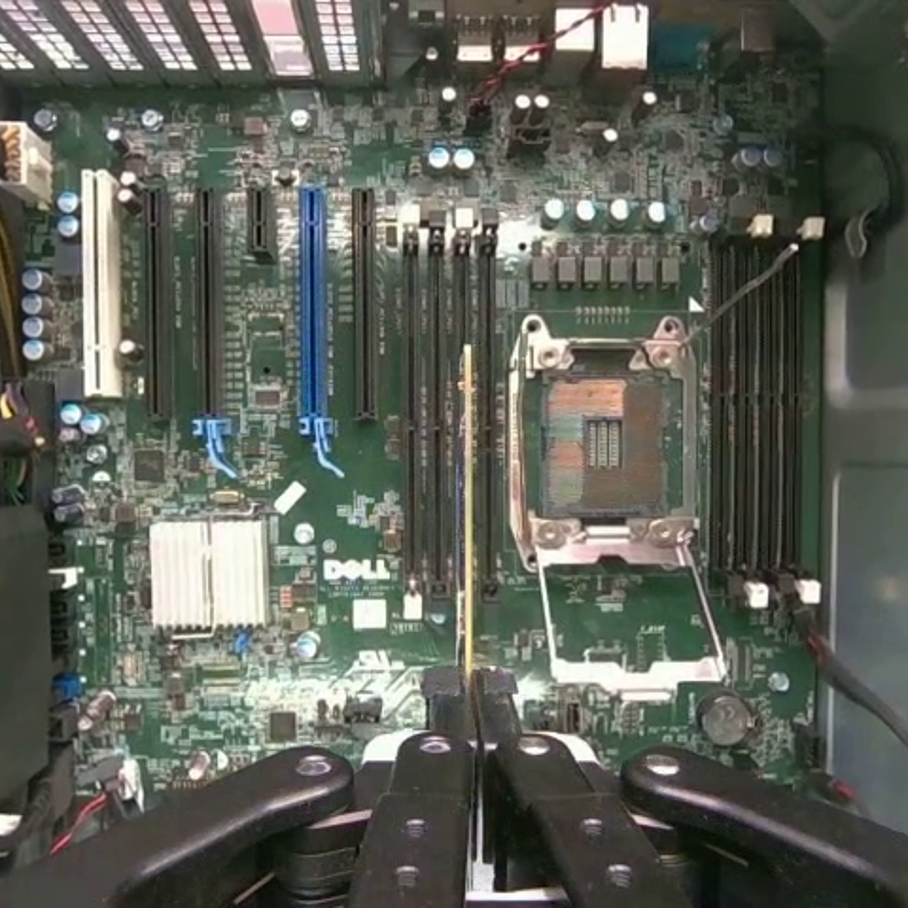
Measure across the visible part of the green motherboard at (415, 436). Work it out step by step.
Physical span ≈ 26.5 cm
Edge pixels: (57, 451), (713, 425)
Span in the image = √((713 − 57)² + (451 − 425)²) = 657 px
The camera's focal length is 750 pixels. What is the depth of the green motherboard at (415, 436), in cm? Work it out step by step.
Distance = focal length × physical span / span in the image = 750 × 26.5 / 657 = 30.3 cm
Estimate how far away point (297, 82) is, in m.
0.29
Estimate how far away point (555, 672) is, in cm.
25.6
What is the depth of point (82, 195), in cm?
29.3
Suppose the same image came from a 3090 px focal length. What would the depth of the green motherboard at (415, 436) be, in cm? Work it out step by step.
Distance = focal length × physical span / span in the image = 3090 × 26.5 / 657 = 124.6 cm
